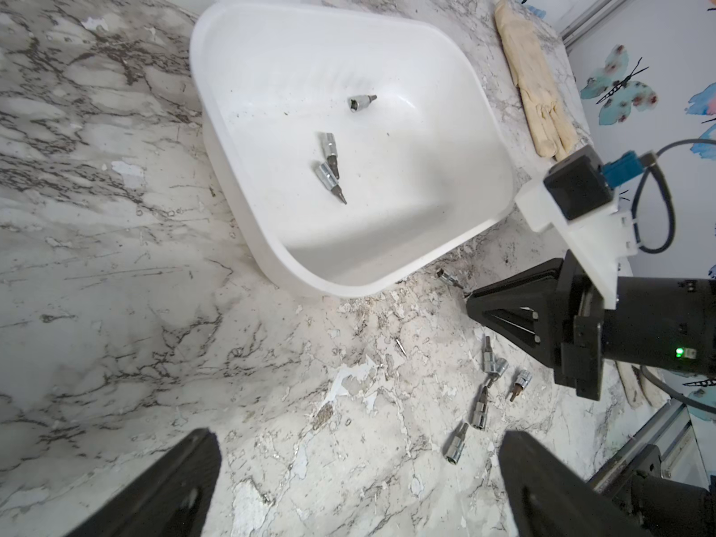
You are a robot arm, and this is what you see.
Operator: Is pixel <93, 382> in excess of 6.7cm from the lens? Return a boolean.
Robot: True
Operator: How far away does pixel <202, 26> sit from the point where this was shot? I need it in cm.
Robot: 14.5cm.
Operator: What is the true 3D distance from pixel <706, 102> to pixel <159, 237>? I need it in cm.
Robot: 82.1cm.
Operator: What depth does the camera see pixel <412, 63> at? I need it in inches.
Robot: 11.0in.
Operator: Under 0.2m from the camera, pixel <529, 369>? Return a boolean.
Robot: False
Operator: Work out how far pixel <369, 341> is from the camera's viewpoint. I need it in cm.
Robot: 23.2cm.
